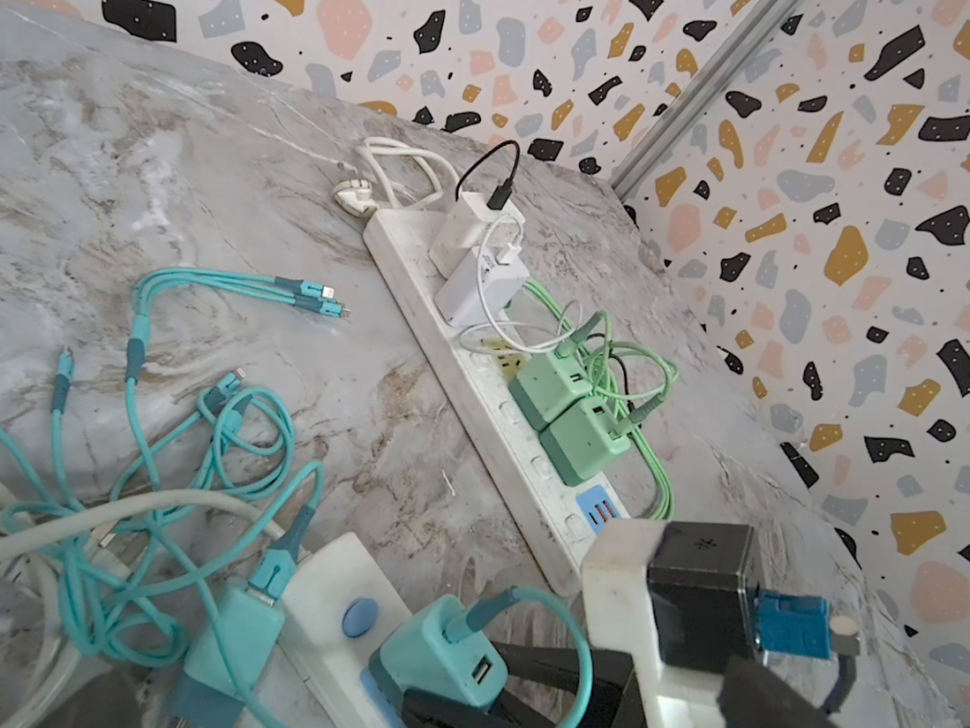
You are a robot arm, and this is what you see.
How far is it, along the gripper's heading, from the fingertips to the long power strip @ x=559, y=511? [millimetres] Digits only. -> 241
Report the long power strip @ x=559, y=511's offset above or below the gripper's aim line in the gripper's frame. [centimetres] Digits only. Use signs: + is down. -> 16.8
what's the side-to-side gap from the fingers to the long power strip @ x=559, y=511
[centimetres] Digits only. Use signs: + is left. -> -8.2
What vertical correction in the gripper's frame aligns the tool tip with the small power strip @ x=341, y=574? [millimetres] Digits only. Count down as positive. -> 126
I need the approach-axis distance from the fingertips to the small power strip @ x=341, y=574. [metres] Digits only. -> 0.149
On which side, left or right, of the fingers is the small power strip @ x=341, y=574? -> left
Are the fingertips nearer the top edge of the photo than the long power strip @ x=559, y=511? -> no
